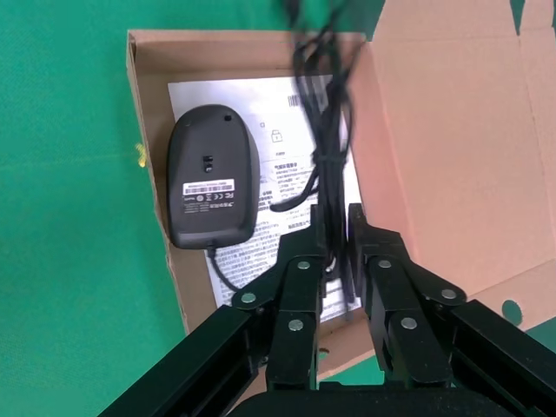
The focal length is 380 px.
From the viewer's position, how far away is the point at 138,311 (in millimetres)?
267

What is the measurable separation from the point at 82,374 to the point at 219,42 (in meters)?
0.23

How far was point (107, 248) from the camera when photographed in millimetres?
264

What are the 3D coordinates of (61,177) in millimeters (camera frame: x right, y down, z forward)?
(-139, -20, 257)

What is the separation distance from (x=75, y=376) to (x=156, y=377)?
0.21m

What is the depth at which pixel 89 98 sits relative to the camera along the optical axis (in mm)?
268

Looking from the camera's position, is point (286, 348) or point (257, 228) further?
point (257, 228)

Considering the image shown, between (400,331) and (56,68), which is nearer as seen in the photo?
(400,331)

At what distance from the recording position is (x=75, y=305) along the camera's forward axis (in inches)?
9.99

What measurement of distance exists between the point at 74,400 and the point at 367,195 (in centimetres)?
25.5

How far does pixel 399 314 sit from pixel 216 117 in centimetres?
20.5

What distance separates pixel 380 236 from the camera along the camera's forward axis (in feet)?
0.42

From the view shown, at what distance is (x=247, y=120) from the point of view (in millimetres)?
305

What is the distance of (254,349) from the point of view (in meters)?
0.10

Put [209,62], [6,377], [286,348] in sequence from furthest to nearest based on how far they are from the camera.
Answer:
[209,62] > [6,377] > [286,348]

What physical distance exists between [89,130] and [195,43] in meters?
0.09

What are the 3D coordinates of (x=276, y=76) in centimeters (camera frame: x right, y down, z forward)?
(0.0, -11.1, 31.8)

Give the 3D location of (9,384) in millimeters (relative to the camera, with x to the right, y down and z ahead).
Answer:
(-158, 104, 237)

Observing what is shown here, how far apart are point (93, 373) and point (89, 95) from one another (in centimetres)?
18.3

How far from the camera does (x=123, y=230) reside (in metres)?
0.27

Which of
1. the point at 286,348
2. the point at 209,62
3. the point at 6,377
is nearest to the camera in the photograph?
the point at 286,348

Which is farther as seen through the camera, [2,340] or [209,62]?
[209,62]

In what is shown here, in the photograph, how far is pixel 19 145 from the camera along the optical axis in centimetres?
25.0
